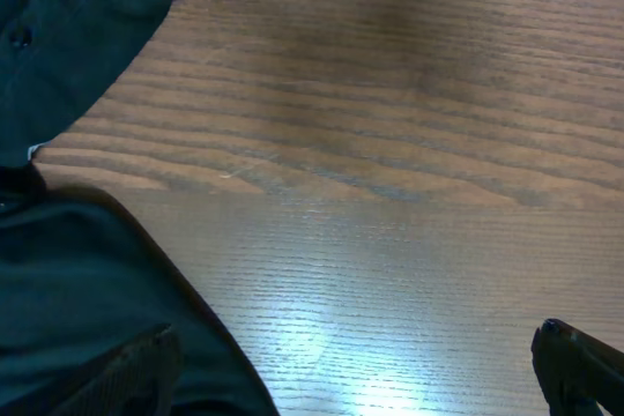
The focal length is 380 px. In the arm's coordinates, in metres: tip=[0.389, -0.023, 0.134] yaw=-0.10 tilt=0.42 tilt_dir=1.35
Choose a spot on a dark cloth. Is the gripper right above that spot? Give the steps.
Dark cloth: at (87, 287)
Spot straight below the gripper: (344, 253)
Error right in the picture ≈ -0.157 m
Error up in the picture ≈ -0.021 m
Picture right, in the arm's axes = (cos(yaw), sin(yaw)) = (cos(-0.10), sin(-0.10)) = (0.995, -0.100)
Picture up, in the arm's axes = (-sin(yaw), cos(yaw)) = (0.100, 0.995)
Move = error right * picture right + error up * picture up = -0.157 * (0.995, -0.100) + (-0.021) * (0.100, 0.995) = (-0.158, -0.005) m
Target = tip + move = (0.389, -0.023) + (-0.158, -0.005) = (0.231, -0.028) m
Distance to move = sqrt((-0.158)^2 + (-0.005)^2) = 0.158 m
Lined up (within 0.02 m)? 0.158 >= 0.02, so no
